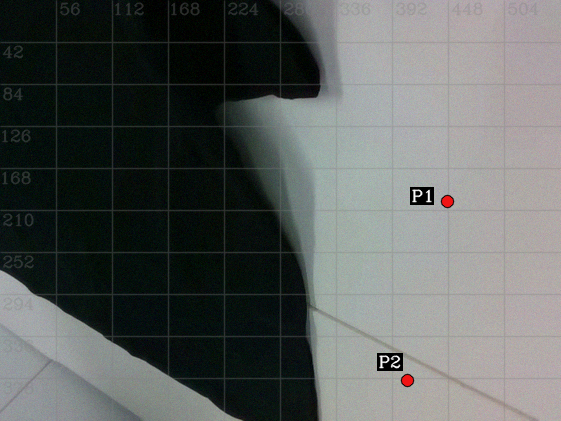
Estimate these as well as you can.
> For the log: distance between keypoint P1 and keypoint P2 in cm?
15.8 centimeters
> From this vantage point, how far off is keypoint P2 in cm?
33.7 centimeters
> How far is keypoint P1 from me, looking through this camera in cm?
22.5 centimeters
